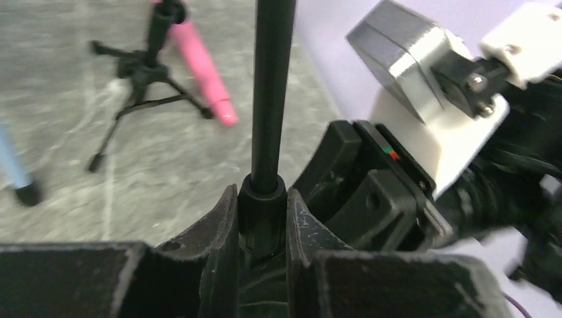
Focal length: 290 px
Question: In a selfie-style mirrored version of this photo, is the pink microphone on the left side?
Answer: no

Question: What sign is the pink microphone's horizontal offset from centre if rightward counts as positive, positive or negative?
Answer: negative

